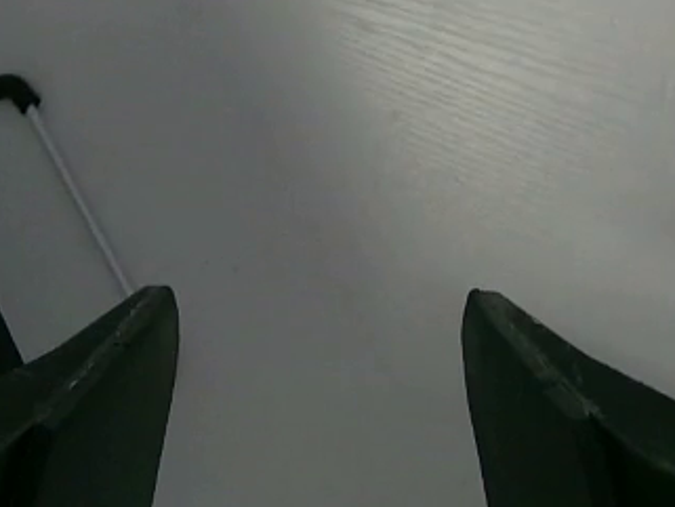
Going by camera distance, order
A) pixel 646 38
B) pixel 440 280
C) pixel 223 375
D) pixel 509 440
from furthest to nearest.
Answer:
pixel 223 375 → pixel 440 280 → pixel 646 38 → pixel 509 440

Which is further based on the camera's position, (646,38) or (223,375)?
(223,375)

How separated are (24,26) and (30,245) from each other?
0.10 meters

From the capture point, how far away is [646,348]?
11.55 inches

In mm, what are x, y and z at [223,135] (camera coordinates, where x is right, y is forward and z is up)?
(-47, 336, 48)

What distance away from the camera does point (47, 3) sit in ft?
1.17

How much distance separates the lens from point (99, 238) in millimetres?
359

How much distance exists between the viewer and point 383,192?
1.043ft

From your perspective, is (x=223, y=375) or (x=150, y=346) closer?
(x=150, y=346)

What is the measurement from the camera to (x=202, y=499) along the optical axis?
35.7cm

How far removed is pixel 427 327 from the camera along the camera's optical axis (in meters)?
0.32

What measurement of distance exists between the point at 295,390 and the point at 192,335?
5.0cm

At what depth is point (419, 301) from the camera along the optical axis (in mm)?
318

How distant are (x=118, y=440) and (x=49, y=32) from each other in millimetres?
294

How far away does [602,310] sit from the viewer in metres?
0.30

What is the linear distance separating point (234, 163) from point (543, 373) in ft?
0.82

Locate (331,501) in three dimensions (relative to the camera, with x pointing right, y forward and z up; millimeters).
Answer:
(-3, 338, -98)

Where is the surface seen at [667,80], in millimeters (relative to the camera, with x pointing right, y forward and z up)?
(113, 282, 59)

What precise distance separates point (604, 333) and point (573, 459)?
225mm

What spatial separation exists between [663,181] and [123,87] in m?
0.22

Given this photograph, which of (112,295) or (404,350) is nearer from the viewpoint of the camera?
(404,350)

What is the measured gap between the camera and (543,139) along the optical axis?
297 millimetres

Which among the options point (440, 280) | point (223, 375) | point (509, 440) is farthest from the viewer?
point (223, 375)
